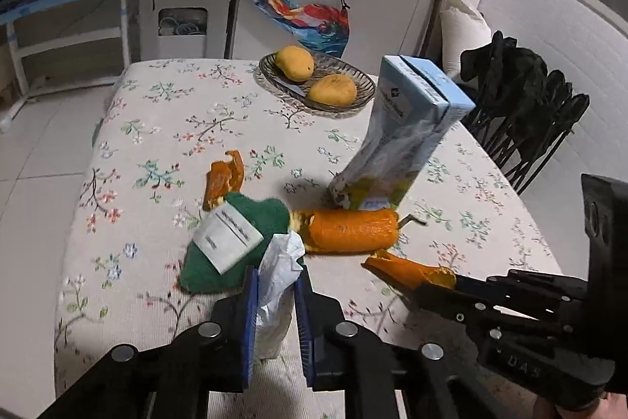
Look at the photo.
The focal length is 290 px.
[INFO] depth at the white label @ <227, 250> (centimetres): 15.0
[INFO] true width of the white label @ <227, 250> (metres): 0.030
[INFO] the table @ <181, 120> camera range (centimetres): 25.2
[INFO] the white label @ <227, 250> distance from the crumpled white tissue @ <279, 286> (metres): 0.046
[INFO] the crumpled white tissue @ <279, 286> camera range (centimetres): 11.5
